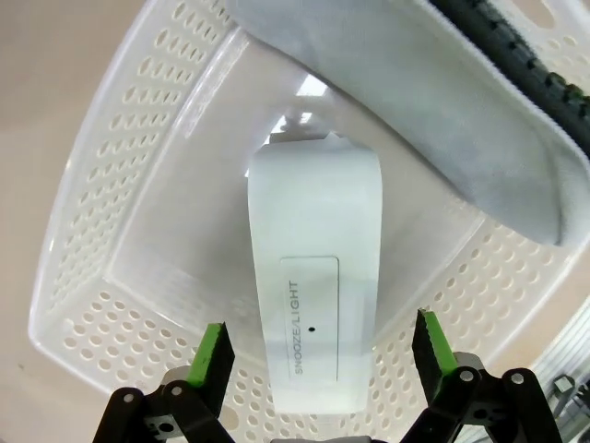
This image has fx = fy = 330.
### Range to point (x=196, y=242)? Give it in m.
Point (x=196, y=242) sits about 0.196m away.

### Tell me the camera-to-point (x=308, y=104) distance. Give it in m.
Estimated at 0.174m.

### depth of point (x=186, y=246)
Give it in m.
Approximately 0.197m.

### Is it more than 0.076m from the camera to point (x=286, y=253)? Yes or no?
Yes.

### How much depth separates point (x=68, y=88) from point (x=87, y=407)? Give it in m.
Estimated 0.091m.

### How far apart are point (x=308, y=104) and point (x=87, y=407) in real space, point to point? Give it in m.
It comes to 0.335m.

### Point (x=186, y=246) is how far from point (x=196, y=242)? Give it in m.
About 0.007m.

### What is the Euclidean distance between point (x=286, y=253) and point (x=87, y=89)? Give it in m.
approx 0.158m

